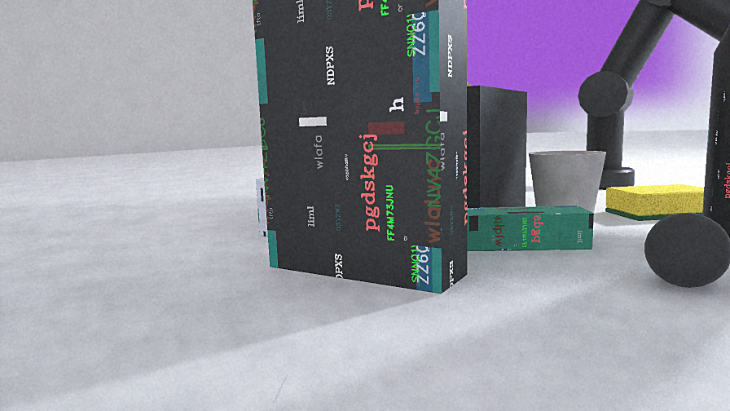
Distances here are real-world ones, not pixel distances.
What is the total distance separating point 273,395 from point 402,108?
0.227 meters

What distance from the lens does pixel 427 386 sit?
25.4cm

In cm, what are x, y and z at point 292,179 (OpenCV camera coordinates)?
(-6.5, -2.3, 45.1)

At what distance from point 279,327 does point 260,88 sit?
0.736ft

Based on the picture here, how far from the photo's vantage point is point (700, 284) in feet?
1.214

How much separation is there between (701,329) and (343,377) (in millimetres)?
224

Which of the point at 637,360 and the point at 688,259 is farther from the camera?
the point at 688,259

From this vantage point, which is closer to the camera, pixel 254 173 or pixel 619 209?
pixel 619 209

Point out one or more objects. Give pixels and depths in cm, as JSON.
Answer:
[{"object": "sponge", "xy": [653, 201], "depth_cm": 63.4}, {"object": "cup", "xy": [566, 178], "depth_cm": 58.4}, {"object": "ball", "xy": [688, 249], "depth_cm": 36.2}]

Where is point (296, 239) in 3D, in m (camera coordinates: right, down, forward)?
(-0.062, 0.031, 0.459)

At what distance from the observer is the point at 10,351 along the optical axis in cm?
31.2

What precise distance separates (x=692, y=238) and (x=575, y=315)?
0.357ft

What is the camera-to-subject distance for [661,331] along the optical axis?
0.309m

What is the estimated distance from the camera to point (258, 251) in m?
0.546

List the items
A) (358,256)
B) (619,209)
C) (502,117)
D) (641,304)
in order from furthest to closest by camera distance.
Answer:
(619,209)
(502,117)
(358,256)
(641,304)

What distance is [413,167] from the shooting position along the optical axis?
0.386m

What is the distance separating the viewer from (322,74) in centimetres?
41.7

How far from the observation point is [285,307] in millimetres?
372
